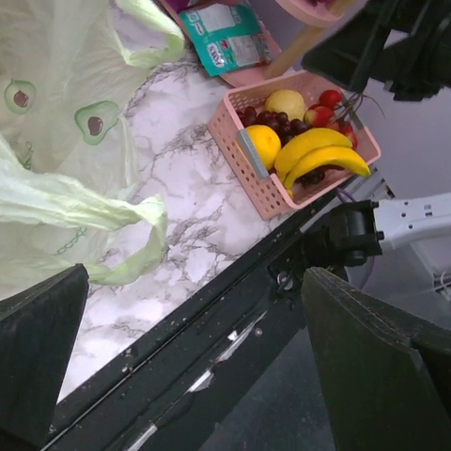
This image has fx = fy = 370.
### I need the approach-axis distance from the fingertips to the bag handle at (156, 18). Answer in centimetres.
18.4 centimetres from the fingertips.

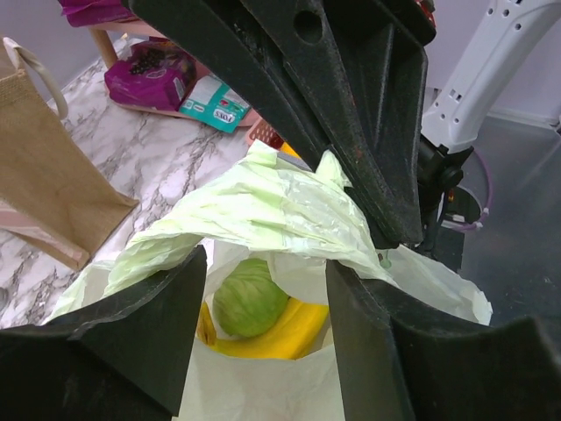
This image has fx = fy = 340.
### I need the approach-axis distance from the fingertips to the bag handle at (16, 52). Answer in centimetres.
31.5 centimetres from the fingertips.

